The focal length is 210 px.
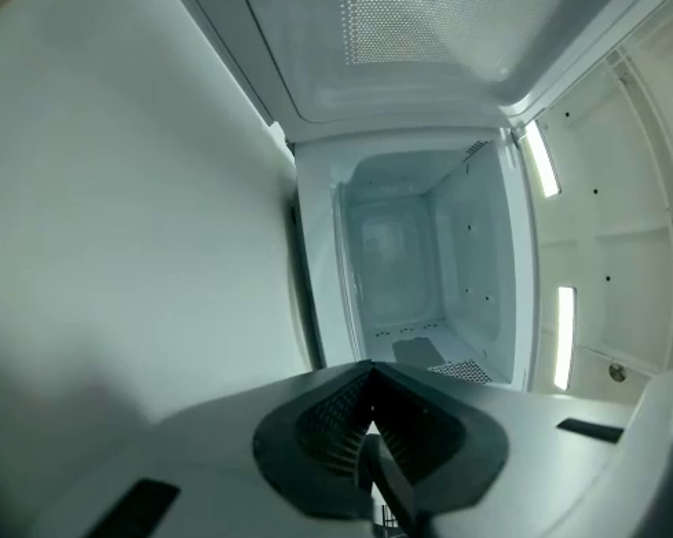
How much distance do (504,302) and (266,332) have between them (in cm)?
25.4

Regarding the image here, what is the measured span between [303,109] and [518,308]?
10.73 inches

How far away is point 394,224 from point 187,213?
39.4 cm

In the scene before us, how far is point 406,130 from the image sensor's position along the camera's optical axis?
15.2 cm

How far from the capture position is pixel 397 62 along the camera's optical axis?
0.291 ft

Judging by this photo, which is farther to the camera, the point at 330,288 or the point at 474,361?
the point at 474,361

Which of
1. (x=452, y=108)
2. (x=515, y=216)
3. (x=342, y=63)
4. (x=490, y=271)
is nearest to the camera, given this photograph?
(x=342, y=63)

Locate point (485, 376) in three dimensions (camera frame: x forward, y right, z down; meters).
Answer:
(0.213, 0.187, 0.145)

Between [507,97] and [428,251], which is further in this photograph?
[428,251]

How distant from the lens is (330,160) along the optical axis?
17.4cm

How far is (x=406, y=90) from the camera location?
110 millimetres

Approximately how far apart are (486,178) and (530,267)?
0.369 ft

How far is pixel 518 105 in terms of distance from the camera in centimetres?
10.2

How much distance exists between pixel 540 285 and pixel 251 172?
0.296 m

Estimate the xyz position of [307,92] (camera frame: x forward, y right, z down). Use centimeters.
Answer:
(10.8, -2.3, -11.1)

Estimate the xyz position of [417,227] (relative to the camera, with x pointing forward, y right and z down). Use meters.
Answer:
(0.415, 0.172, -0.088)

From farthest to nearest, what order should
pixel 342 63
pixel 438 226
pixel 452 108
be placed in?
pixel 438 226
pixel 452 108
pixel 342 63

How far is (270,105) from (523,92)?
19.1 cm

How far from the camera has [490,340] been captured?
0.240m

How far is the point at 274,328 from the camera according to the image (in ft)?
0.480

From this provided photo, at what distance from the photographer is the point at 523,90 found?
0.283 ft

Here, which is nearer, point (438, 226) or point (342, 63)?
point (342, 63)

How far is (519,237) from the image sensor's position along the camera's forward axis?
6.29 inches
